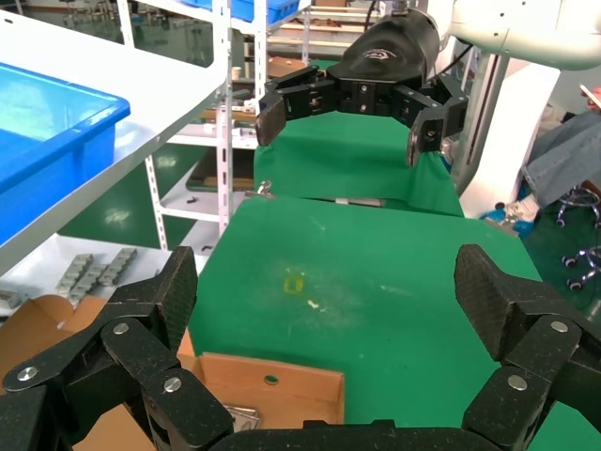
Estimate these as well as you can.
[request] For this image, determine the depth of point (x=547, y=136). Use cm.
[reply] Roughly 181 cm.
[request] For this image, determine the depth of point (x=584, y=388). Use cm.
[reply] Roughly 10 cm.
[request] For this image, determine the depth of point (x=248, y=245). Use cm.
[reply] Roughly 76 cm.
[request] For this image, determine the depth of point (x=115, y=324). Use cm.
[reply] Roughly 11 cm.
